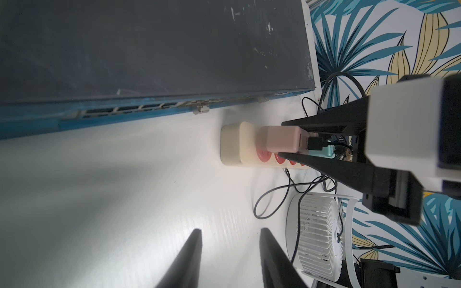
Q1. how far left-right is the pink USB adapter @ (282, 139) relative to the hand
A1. right 0.054 m

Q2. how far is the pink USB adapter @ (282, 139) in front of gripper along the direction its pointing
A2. 0.087 m

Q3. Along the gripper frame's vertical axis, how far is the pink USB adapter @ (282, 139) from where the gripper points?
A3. up 0.017 m

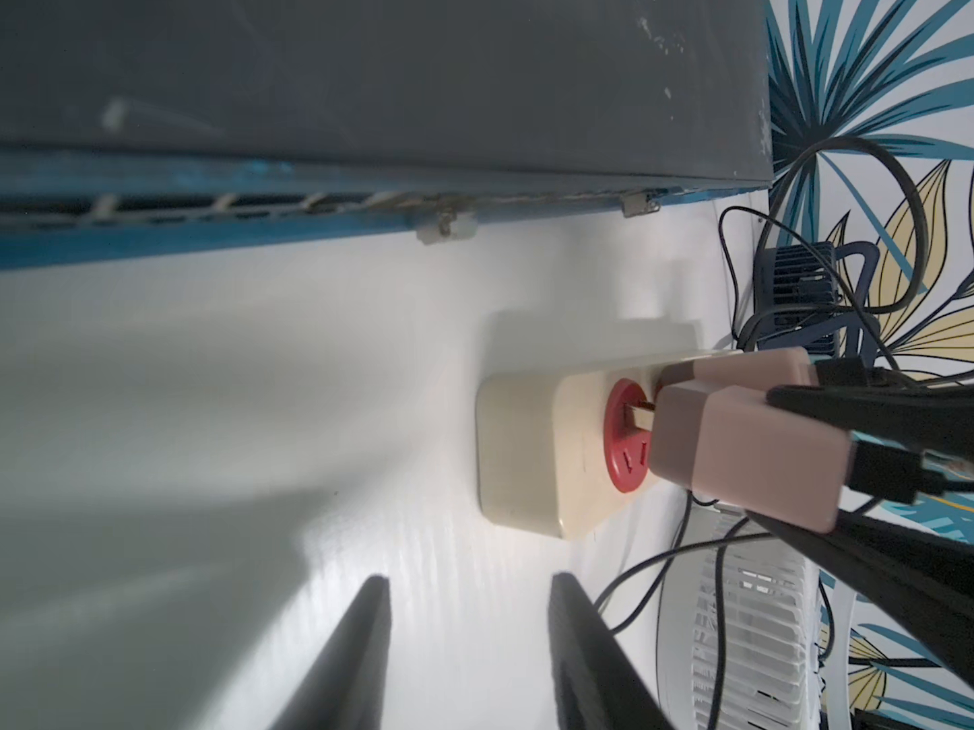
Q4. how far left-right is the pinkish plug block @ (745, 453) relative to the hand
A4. right 0.073 m

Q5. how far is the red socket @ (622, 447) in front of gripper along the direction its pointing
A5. 0.058 m

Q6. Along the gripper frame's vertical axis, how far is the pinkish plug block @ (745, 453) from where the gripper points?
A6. up 0.008 m

